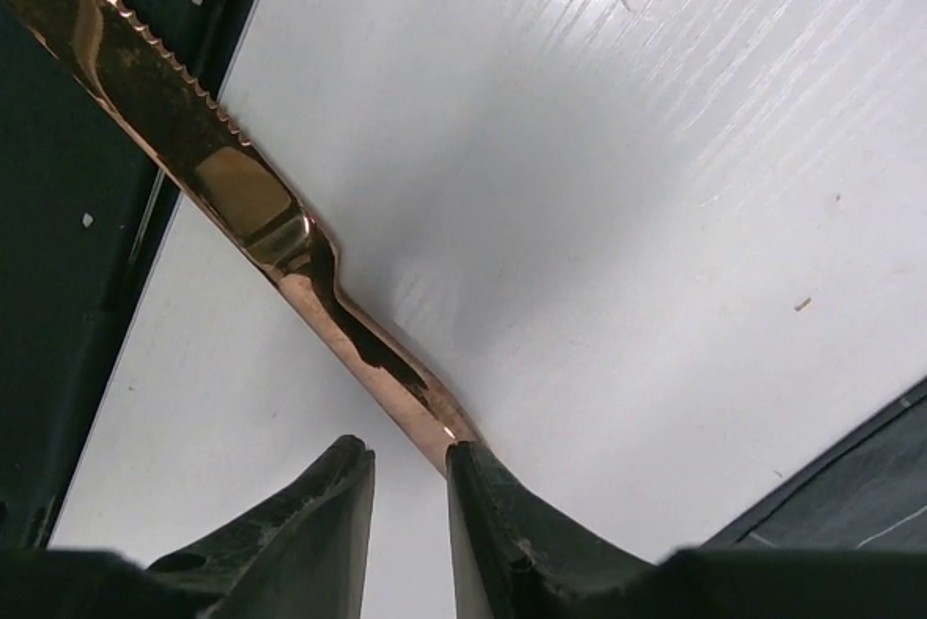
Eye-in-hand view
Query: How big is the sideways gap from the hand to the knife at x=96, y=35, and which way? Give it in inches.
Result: 2.4in left
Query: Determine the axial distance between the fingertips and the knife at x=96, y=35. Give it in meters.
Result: 0.044m
